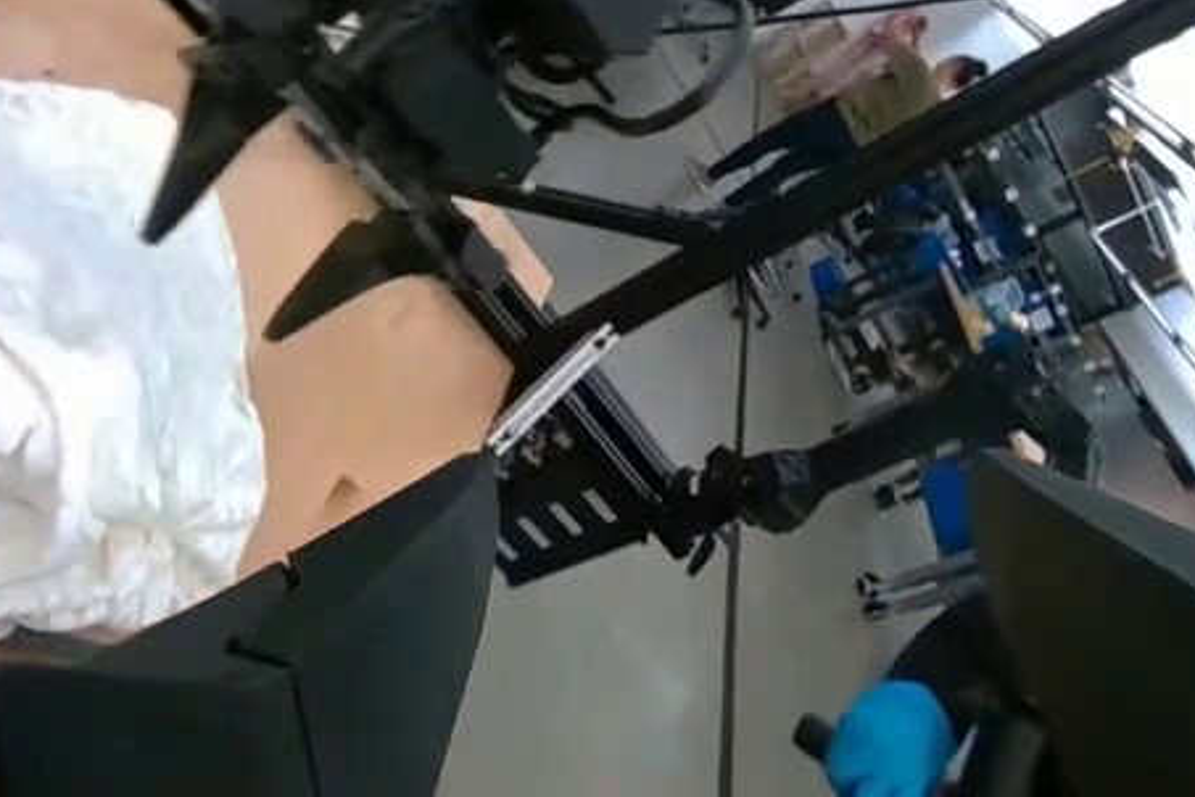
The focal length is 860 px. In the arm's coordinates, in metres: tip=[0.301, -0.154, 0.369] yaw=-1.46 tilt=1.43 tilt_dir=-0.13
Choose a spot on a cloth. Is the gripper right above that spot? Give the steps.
Cloth: at (35, 452)
Spot straight below the gripper: left of the picture
Gap right in the picture: about -0.010 m, after correcting for the viewing angle (in raw pixels, the point is right of the landing spot)
Gap up in the picture: about 0.130 m
Picture right, in the arm's axes = (cos(yaw), sin(yaw)) = (cos(-1.46), sin(-1.46)) = (0.111, -0.994)
Picture up, in the arm's axes = (-sin(yaw), cos(yaw)) = (0.994, 0.111)
Move = gap right * picture right + gap up * picture up = -0.010 * (0.111, -0.994) + 0.130 * (0.994, 0.111) = (0.128, 0.024) m
New position = tip + move = (0.301, -0.154) + (0.128, 0.024) = (0.429, -0.130) m
Length of the move = sqrt(0.128^2 + 0.024^2) = 0.130 m
Lined up (within 0.02 m)? 0.130 >= 0.02, so no
